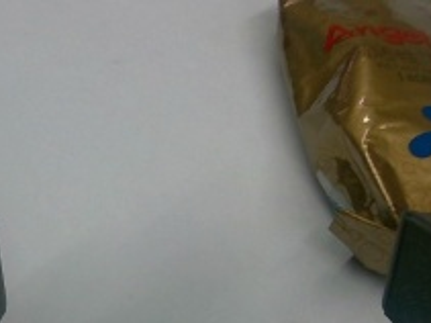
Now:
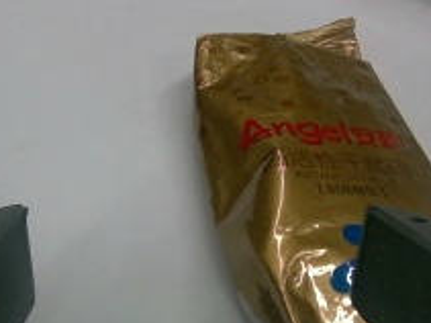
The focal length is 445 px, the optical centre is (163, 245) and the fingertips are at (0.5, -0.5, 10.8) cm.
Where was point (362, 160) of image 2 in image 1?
out of view
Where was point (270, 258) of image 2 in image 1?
[353, 126]
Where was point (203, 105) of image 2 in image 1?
[287, 19]
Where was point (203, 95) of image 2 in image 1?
[287, 10]
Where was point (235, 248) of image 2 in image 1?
[318, 132]
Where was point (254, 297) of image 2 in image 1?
[332, 170]
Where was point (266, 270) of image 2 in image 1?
[348, 138]
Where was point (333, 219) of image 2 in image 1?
[413, 101]
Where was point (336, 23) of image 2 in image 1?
out of view
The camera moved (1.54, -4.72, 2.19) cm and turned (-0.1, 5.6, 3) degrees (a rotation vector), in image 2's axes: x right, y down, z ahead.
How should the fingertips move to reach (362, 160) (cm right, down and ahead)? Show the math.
Same point in image 1: out of view, so can't triangulate
Depth ≈ 15.6 cm
Right of the camera = (x - centre x) * depth / focal length = (362 - 163) * 15.6 / 445 = 7.0 cm
Down from the camera = (y - centre y) * depth / focal length = (160 - 245) * 15.6 / 445 = -3.0 cm
Offset = (right, down, depth) - fingertips = (7.0, -3.0, 15.6) - (0.5, -0.5, 10.8) = (6.5, -2.5, 4.8) cm
Would the fingertips close on that exact spot? no
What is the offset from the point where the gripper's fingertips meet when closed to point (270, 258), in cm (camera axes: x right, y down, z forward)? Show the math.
Same point in image 1: (353, 126)
Lens distortion: small
With the camera's turn undone = (353, 126) rotated by (0.1, -5.6, -3) degrees = (297, 121)
Shift in y = 121 - 258 = -137 px
Pixels from centre = 121 - 245 = -124 px
Depth = (focal length * move down - pixels from centre * move ahead) / shift = (445 * (-4.72) - (-124) * 2.19) / (-137) = (-2100.4 - (-271.56)) / (-137) = -1828.84 / (-137) = 13.3 cm
Right of the camera = (x - centre x) * depth / focal length = (270 - 163) * 13.3 / 445 = 3.2 cm
Down from the camera = (y - centre y) * depth / focal length = (258 - 245) * 13.3 / 445 = 0.4 cm
Offset = (right, down, depth) - fingertips = (3.2, 0.4, 13.3) - (0.5, -0.5, 10.8) = (2.7, 0.9, 2.5) cm
Would the fingertips close on that exact spot? no
